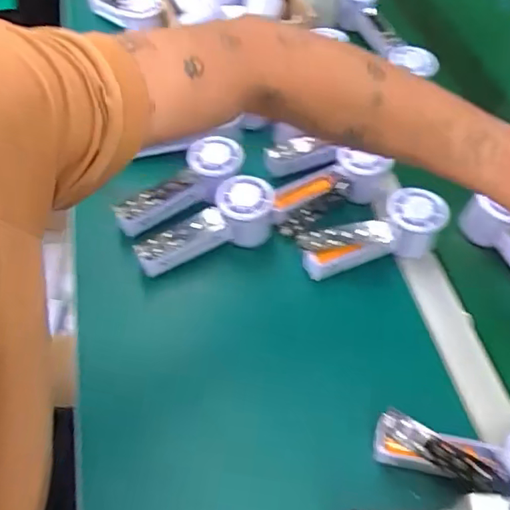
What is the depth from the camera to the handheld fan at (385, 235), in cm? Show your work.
Edge pixels: (305, 272), (447, 204)
Real size across the view ≈ 16.5 cm
Size in the image = √((447 - 305)² + (272 - 204)²) = 157 px
Focal length ≈ 530 px
Depth = focal length · real size / size in the image = 530 · 16.5 / 157 = 55.7 cm
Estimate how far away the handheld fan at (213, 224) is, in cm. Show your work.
Edge pixels: (132, 248), (273, 205)
Real size across the view ≈ 15.4 cm
Size in the image = √((273 - 132)² + (248 - 205)²) = 147 px
Depth = focal length · real size / size in the image = 530 · 15.4 / 147 = 55.5 cm
